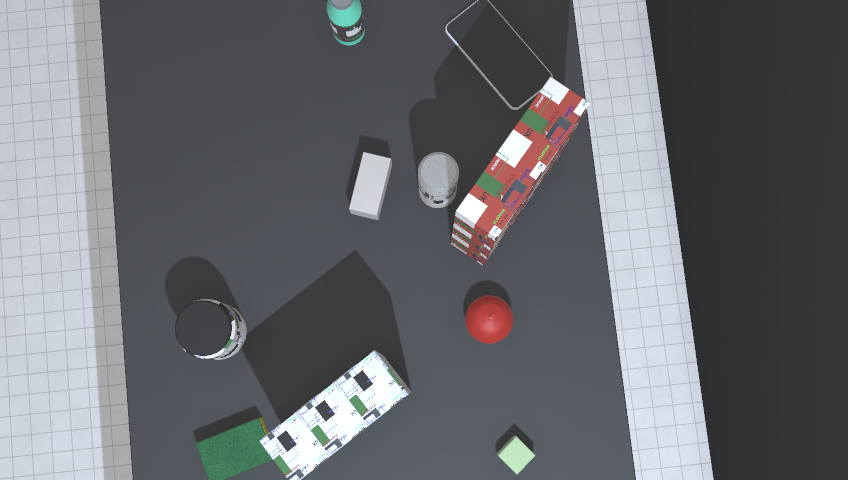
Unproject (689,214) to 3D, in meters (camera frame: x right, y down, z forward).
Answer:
(0.517, -0.050, 2.046)

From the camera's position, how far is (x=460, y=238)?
4.479 feet

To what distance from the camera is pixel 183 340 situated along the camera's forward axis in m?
1.345

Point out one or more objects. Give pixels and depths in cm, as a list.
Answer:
- can [438,179]: 134.9 cm
- jar [210,329]: 134.7 cm

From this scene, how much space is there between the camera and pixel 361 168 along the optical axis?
1.441 m

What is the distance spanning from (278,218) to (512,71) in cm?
39.2

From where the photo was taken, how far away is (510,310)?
55.82 inches

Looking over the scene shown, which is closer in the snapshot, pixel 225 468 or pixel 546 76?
pixel 225 468

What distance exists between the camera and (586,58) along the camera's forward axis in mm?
2195

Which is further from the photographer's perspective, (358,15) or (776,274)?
(776,274)

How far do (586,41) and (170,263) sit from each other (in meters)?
1.102

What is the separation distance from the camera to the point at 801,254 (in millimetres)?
1476

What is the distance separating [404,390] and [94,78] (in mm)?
1286

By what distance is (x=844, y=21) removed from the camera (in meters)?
1.255

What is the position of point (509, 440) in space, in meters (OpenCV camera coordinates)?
(0.116, 0.272, 1.428)

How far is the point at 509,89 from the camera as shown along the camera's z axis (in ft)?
4.900

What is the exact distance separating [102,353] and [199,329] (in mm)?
859

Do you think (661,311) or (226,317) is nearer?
(226,317)
